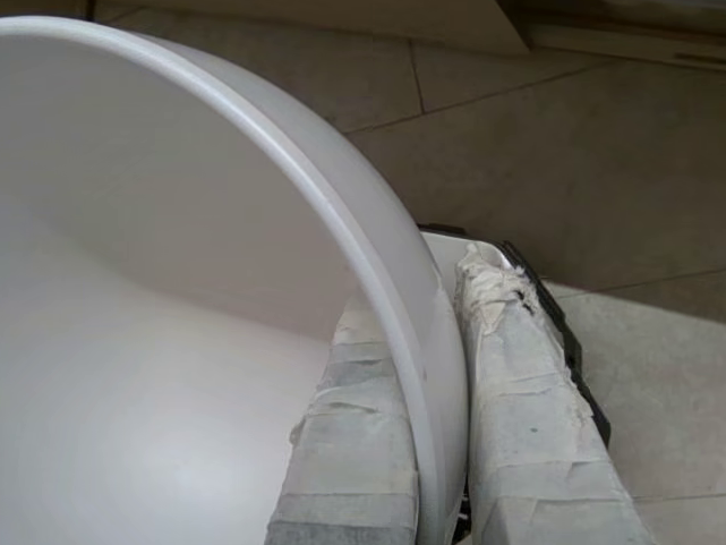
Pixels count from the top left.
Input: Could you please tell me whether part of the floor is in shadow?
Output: Yes, part of the floor is in shadow.
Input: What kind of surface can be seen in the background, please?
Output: A tiled floor
Input: Determine whether the tiled floor located at (667, 176) is positioned farther from the camera than the point at (128, 449). Write 1 for yes and 0 for no.
Output: 1
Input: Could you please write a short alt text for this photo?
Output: Two tape-wrapped gripper fingers hold the rim of a large white, rounded container.
